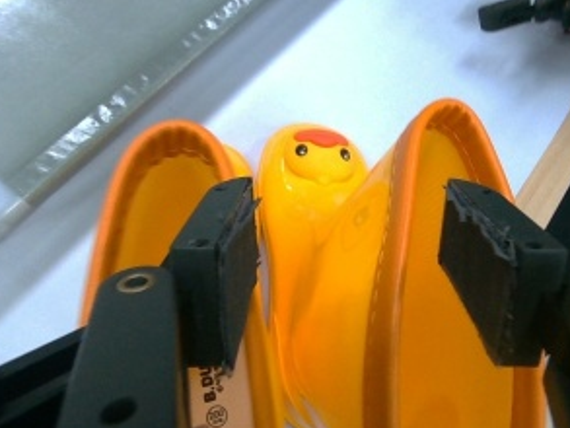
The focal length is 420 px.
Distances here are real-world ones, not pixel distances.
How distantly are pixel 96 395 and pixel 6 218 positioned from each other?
28.5 centimetres

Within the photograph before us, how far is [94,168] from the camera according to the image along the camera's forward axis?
1.029 feet

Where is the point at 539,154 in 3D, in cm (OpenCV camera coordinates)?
(22.6, -5.3, 35.4)

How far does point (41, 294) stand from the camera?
28.5 centimetres

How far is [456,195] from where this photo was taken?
10.0 cm

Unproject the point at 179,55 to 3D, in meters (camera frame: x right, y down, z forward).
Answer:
(-0.082, -0.126, 0.344)

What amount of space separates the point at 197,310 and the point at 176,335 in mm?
18

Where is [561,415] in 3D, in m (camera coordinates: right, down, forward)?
(0.045, 0.033, 0.064)

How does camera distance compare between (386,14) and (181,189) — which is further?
(386,14)

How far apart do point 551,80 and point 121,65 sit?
0.380 metres

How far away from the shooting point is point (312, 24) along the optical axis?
36.8 centimetres

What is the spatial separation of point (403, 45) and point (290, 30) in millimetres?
102

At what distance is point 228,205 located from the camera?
0.312 feet

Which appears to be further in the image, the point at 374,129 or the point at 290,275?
the point at 374,129

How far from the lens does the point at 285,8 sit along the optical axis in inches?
14.55

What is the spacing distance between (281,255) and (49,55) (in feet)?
0.767

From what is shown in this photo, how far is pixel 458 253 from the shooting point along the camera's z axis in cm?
9.7

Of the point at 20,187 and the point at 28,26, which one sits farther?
the point at 28,26

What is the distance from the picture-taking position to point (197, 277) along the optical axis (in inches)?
3.13

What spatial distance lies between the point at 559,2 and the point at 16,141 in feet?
1.365

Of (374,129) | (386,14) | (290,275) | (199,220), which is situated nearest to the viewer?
(199,220)

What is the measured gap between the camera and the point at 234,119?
33.4 centimetres

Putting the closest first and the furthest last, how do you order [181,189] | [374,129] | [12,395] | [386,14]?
[12,395]
[181,189]
[374,129]
[386,14]
